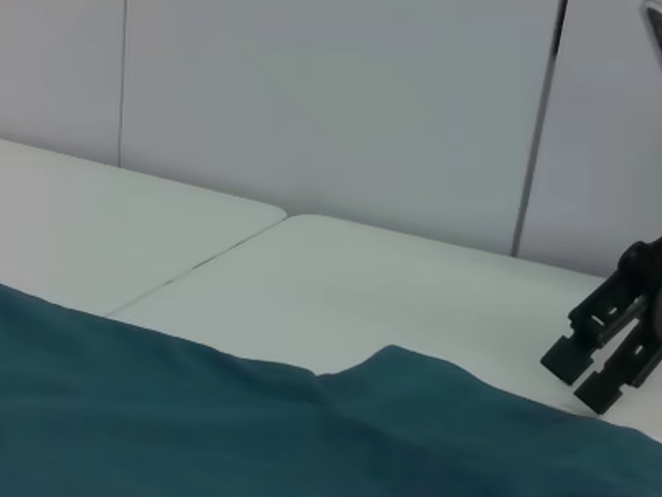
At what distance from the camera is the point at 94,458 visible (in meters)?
0.467

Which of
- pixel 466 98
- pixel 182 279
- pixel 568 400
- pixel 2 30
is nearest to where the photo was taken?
pixel 568 400

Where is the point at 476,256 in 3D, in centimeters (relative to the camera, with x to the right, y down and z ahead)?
(11.7, 0.7, 82.8)

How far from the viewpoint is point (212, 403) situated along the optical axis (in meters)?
0.531

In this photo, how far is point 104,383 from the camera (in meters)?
0.535

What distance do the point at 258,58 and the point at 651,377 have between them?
436 mm

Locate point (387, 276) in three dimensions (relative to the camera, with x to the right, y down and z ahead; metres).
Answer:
(0.042, 0.021, 0.762)

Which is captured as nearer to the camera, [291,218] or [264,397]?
[264,397]

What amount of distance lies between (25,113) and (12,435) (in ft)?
1.937

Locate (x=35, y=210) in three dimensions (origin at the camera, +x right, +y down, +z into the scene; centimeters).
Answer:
(-24.3, -3.1, 81.5)

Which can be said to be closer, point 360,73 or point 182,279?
point 182,279

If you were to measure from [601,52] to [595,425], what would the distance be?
339 mm

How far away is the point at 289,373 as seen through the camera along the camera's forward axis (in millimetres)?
569

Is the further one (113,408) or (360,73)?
(360,73)

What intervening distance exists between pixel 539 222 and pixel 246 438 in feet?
1.354

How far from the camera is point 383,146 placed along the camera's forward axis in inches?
34.19

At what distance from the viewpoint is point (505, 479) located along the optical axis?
0.494 m

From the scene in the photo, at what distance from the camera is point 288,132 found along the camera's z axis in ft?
2.946

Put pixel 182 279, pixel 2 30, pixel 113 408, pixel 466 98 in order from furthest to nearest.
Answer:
pixel 2 30 → pixel 466 98 → pixel 182 279 → pixel 113 408

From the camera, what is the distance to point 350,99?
86.8 centimetres

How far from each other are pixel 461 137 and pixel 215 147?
0.231 m

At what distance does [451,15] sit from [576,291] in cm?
23.9

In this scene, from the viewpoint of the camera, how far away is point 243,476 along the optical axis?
469 mm
